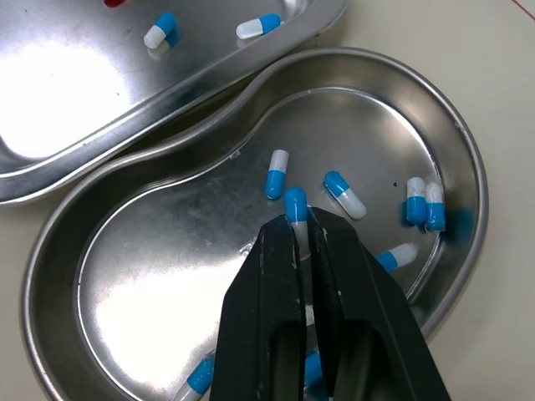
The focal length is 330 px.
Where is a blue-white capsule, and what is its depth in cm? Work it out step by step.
Location: (257, 27)
Opposite edges: (236, 34), (280, 19)
Size in the image = √((280 − 236)² + (34 − 19)²) = 46 px
True size ≈ 2.3 cm
Depth = focal length × true size / size in the image = 330 × 2.3 / 46 = 16.5 cm
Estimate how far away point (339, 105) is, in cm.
14.9
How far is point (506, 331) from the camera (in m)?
0.124
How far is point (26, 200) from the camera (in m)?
0.114
